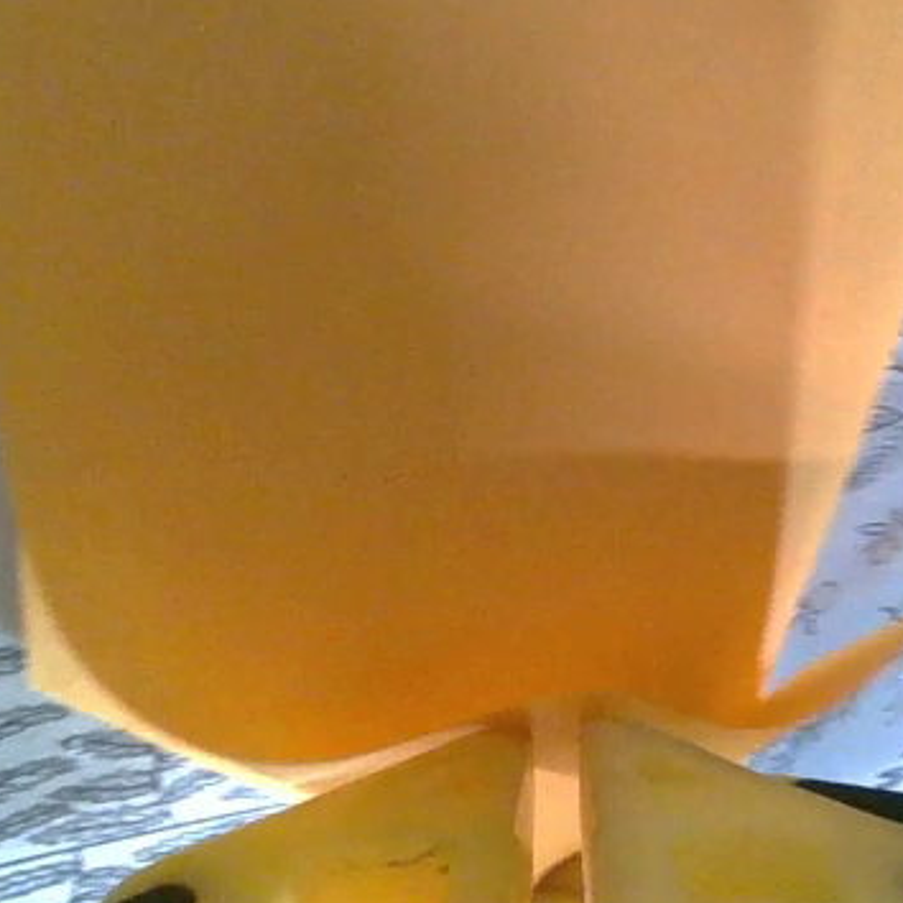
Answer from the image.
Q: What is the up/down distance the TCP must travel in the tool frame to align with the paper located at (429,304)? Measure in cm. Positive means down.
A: -4.3
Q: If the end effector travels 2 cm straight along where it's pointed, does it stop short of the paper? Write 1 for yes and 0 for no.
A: 0
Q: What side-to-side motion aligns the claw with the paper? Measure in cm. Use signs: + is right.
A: -1.1
